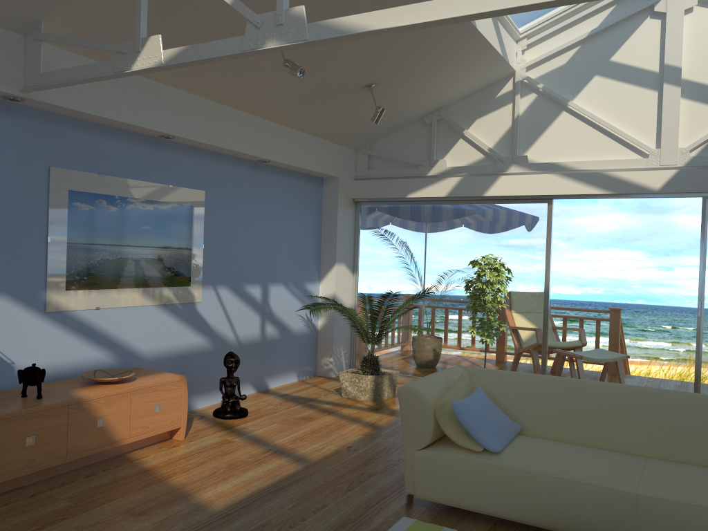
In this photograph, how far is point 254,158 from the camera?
220 inches

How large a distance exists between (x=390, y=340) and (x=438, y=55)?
10.1ft

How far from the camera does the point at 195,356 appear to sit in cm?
516

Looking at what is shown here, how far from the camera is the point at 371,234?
22.9ft

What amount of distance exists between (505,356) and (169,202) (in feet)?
11.8

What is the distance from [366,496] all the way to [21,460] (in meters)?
1.88

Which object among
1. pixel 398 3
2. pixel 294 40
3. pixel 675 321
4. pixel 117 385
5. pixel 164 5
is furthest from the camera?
pixel 675 321

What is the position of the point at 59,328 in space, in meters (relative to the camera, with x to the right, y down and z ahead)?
(-1.94, 0.42, 4.04)

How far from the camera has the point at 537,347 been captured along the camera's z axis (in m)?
6.07

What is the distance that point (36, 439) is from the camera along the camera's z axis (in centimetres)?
335

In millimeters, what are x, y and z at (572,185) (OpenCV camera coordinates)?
(2071, -756, 5802)

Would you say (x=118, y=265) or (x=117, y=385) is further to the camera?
(x=118, y=265)

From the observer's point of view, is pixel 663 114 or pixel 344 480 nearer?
pixel 344 480

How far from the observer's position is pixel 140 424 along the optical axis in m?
3.99

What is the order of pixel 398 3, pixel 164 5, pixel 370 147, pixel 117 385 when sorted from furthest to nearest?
pixel 370 147
pixel 398 3
pixel 117 385
pixel 164 5

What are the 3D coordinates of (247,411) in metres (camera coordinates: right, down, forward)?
(-0.88, 1.21, 5.08)

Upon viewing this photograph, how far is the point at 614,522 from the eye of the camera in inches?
109

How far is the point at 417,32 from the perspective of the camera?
4.83m

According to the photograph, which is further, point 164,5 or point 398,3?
point 398,3

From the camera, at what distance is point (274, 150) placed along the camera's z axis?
568cm

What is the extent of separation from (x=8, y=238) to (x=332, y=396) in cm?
317

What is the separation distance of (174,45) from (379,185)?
3.15m

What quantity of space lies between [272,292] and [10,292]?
8.73 feet
